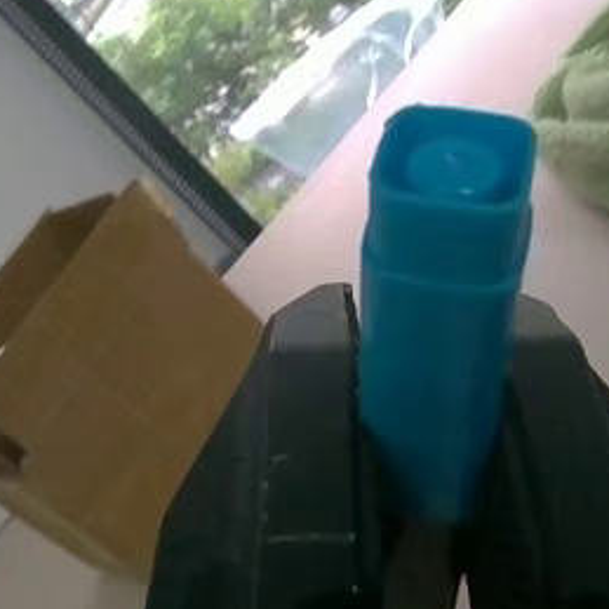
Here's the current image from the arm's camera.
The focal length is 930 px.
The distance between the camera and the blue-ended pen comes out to 0.06 m.
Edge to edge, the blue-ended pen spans 0.01 m.
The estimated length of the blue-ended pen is 0.03 m.
